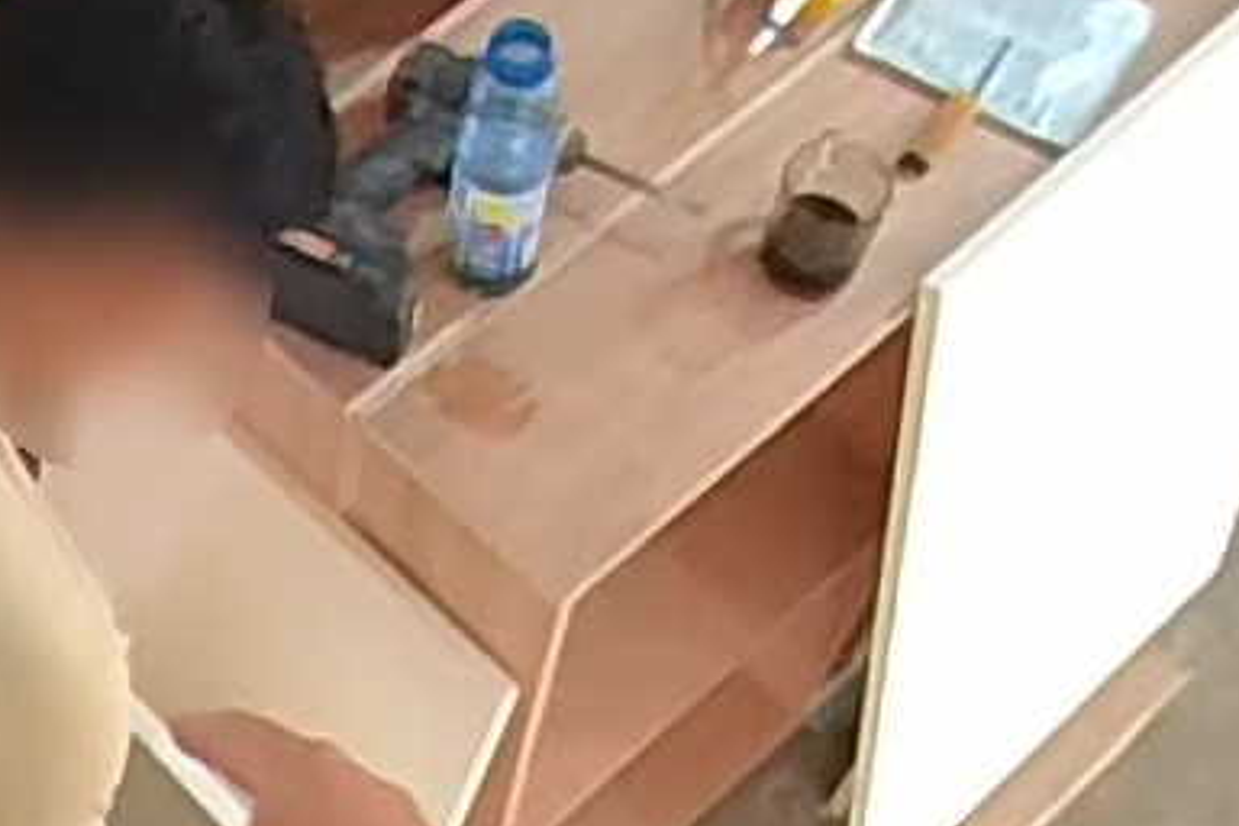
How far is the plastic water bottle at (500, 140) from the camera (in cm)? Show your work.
Edge pixels: (537, 20), (473, 291)
Physical size ≈ 18.5 cm
Size in pixels = sqrt((537 - 473)^2 + (291 - 20)^2) = 278 px
Focal length ≈ 2190 px
Depth = focal length * physical size / size in pixels = 2190 * 18.5 / 278 = 145.7 cm
